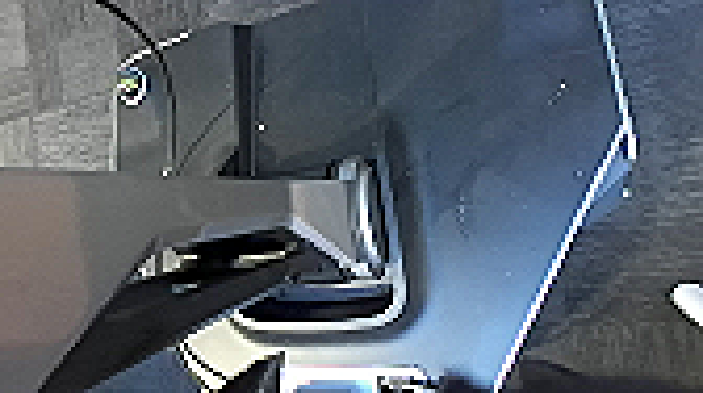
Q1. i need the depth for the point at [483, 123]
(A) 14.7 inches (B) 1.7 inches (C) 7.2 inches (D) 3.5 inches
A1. A

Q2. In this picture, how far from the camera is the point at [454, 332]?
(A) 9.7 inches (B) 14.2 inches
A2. B

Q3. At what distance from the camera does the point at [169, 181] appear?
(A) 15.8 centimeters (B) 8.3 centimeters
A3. A

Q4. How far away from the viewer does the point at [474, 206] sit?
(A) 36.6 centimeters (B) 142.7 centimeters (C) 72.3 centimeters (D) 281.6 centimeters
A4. A

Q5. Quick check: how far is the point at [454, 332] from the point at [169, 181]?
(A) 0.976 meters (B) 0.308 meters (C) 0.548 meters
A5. B

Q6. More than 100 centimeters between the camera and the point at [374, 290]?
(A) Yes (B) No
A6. B

